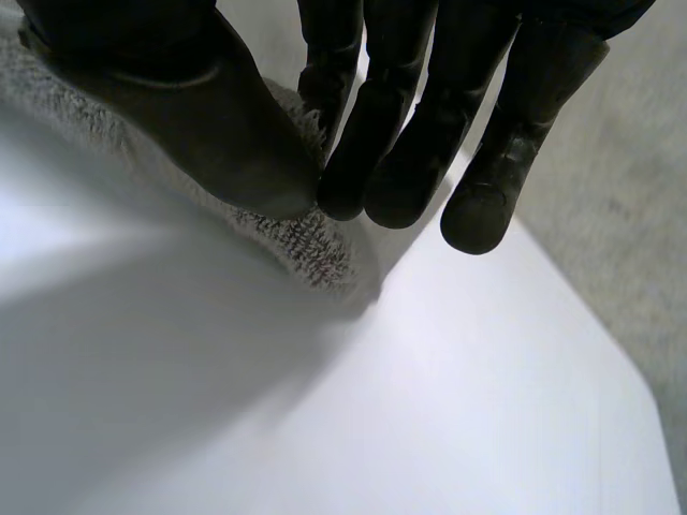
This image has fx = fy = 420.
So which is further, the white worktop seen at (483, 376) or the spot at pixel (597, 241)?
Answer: The spot at pixel (597, 241)
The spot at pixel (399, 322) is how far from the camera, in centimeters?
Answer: About 25.0 centimetres
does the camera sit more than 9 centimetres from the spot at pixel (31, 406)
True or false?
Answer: True
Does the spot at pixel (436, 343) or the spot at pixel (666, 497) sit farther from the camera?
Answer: The spot at pixel (666, 497)
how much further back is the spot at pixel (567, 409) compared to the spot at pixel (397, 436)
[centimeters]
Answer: About 14.6 centimetres
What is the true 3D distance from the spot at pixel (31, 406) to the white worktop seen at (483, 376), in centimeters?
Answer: About 24.7 centimetres
